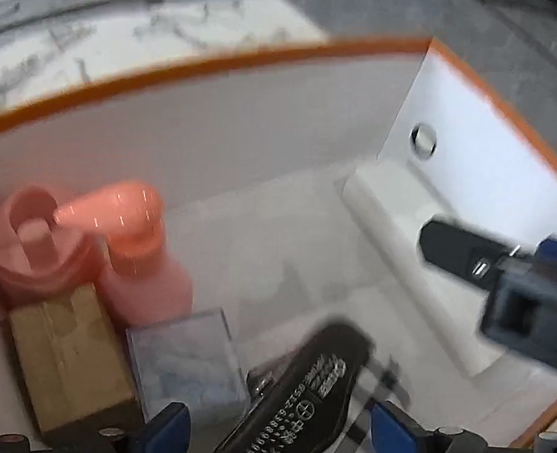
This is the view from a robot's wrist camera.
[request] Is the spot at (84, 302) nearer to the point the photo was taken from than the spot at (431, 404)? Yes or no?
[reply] yes
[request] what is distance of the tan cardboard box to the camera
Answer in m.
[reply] roughly 0.166 metres
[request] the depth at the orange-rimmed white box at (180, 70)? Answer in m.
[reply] roughly 0.208 metres
